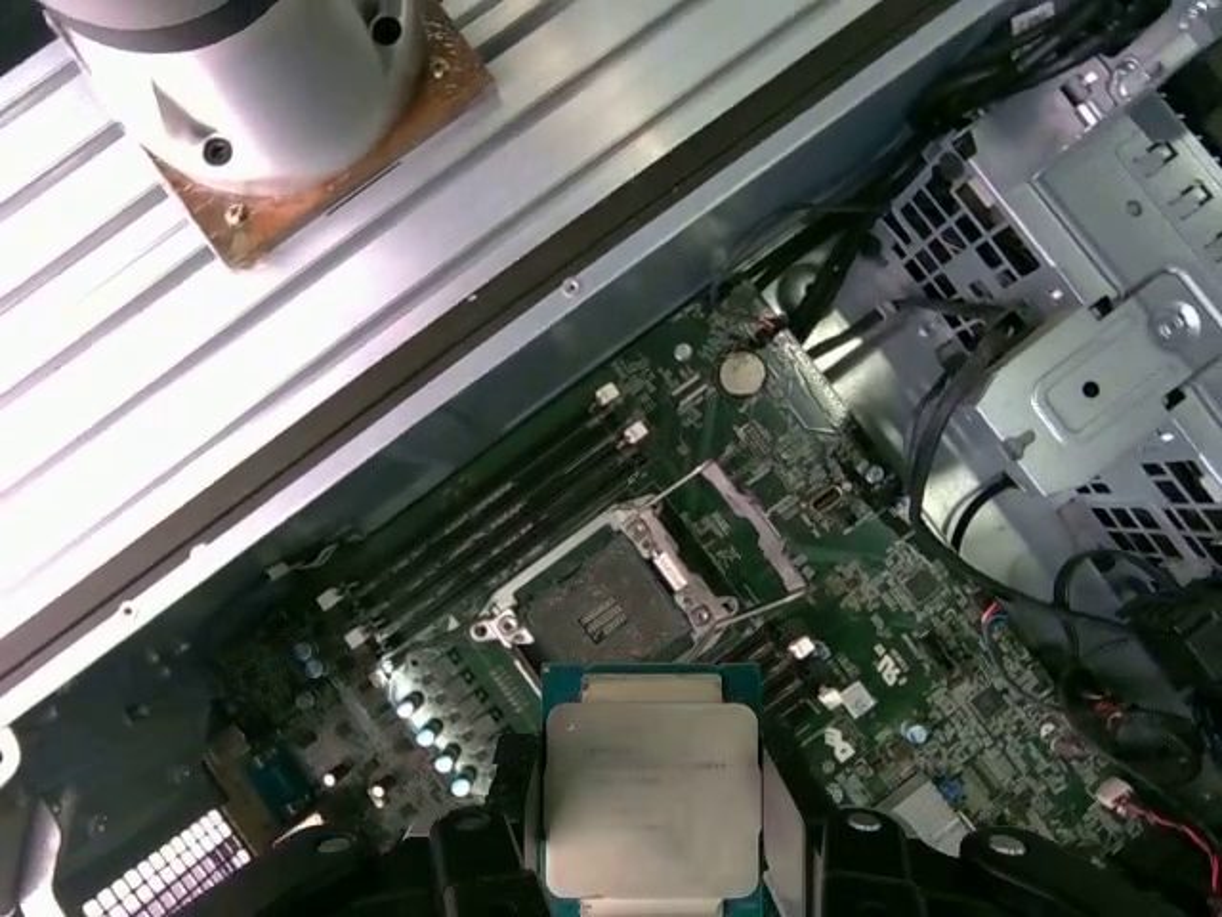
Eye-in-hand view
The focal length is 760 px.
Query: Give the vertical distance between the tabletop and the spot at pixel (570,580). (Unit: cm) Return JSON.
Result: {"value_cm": 2}
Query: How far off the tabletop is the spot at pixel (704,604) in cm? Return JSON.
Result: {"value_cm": 3}
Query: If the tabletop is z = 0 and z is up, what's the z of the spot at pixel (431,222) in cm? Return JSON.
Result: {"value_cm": 0}
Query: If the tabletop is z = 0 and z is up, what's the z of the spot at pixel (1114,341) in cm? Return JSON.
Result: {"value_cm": 10}
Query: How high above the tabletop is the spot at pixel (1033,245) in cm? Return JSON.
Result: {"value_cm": 10}
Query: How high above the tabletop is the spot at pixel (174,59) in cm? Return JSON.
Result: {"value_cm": 9}
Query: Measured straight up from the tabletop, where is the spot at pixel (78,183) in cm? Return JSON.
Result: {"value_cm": 0}
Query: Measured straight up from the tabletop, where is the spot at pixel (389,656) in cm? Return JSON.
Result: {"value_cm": 2}
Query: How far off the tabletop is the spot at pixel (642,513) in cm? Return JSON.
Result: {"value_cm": 3}
